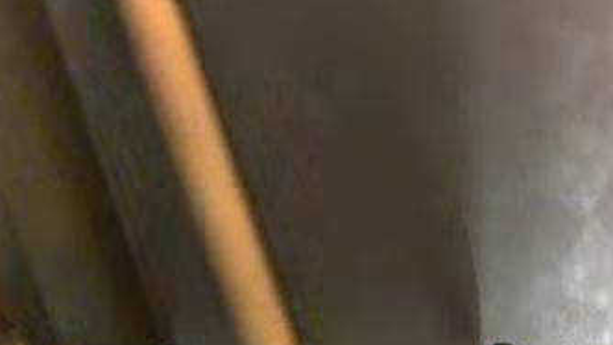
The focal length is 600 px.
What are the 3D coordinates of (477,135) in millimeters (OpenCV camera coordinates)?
(27, -6, 92)

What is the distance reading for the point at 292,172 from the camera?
9.3 cm

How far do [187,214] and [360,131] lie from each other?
0.099ft

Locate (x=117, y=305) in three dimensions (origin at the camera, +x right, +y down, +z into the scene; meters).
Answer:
(-0.029, 0.020, 0.093)

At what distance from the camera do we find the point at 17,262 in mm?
88

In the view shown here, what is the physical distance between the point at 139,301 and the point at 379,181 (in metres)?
0.042

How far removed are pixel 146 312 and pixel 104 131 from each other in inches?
1.15

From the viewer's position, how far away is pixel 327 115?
0.302 feet

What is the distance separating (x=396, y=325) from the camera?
97 millimetres

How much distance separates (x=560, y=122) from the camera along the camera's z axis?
0.308ft

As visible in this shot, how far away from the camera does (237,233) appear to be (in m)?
0.095

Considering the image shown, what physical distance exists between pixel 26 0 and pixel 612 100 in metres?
0.091

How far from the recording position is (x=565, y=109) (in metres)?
0.093

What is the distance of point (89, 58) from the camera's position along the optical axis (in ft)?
0.301

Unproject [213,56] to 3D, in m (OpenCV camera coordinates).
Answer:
(-0.014, -0.018, 0.091)

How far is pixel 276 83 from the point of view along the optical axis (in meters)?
0.091

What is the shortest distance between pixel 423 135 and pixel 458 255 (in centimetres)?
2.0
